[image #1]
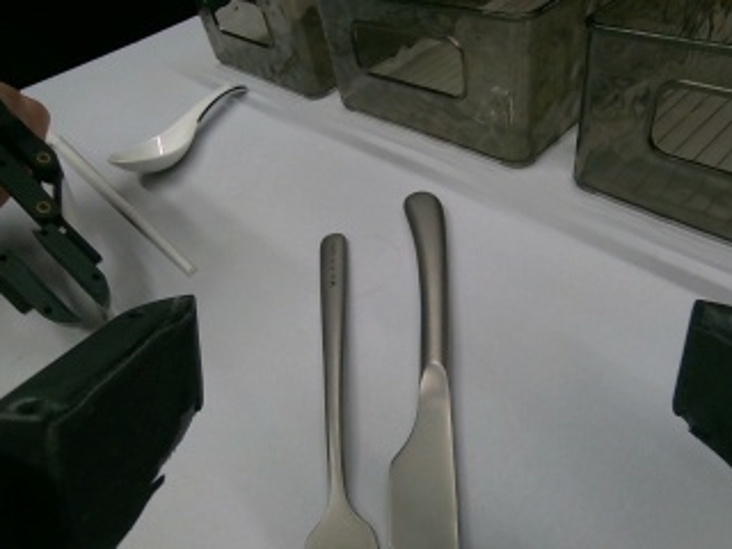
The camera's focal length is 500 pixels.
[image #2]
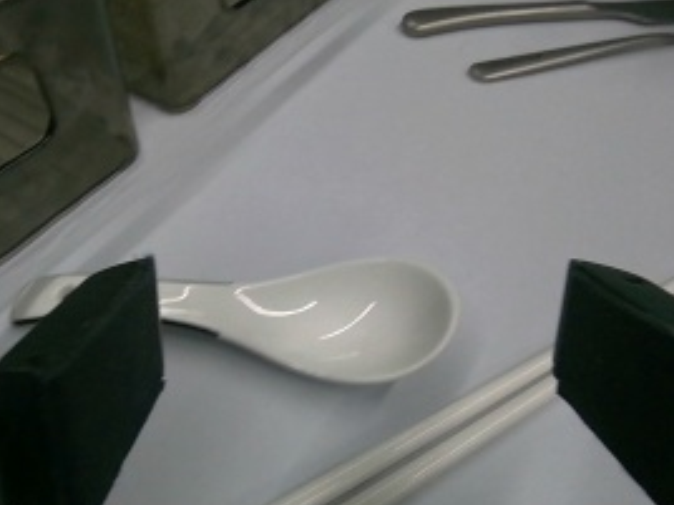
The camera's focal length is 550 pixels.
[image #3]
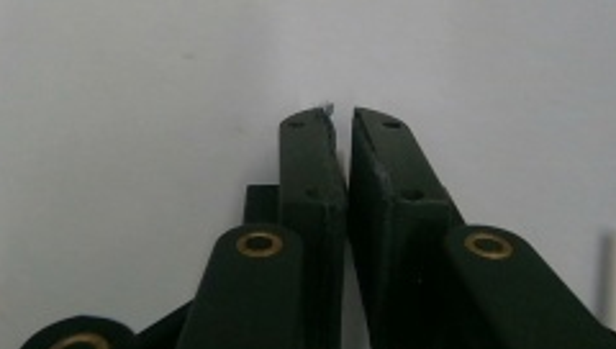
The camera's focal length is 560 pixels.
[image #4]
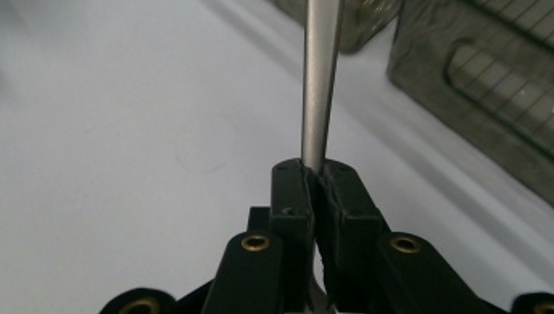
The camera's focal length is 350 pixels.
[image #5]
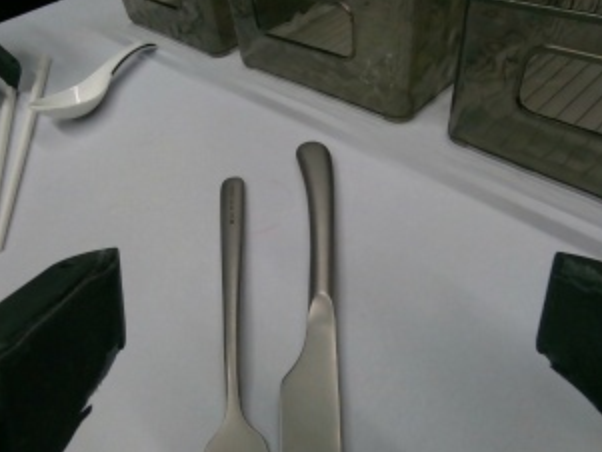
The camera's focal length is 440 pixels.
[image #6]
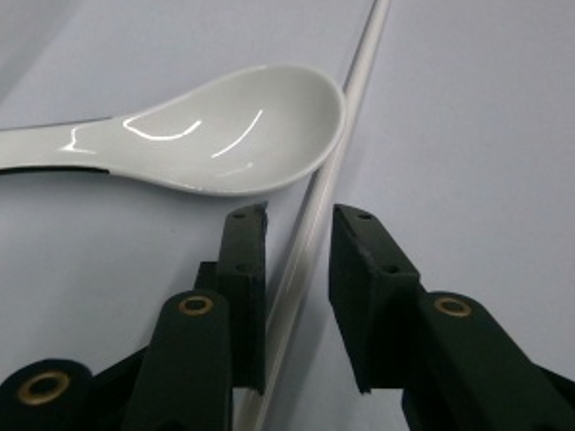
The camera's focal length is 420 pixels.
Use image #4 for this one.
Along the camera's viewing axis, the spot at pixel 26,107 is 245 mm out.
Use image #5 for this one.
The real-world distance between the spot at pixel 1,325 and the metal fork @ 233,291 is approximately 133 mm.
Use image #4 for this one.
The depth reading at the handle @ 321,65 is 83 mm.
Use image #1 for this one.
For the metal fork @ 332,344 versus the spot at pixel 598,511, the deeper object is the metal fork @ 332,344.
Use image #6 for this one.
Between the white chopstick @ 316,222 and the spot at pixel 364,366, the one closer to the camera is the spot at pixel 364,366.
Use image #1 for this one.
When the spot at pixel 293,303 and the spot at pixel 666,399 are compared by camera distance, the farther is the spot at pixel 293,303.
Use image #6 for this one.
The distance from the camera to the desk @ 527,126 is 152 mm.
